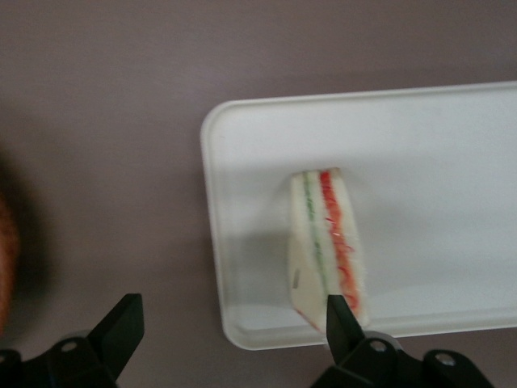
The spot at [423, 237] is 0 millimetres above the tabletop.
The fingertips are 162 millimetres off the tabletop.
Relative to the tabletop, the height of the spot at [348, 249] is 69 millimetres.
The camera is 310 millimetres above the tabletop.
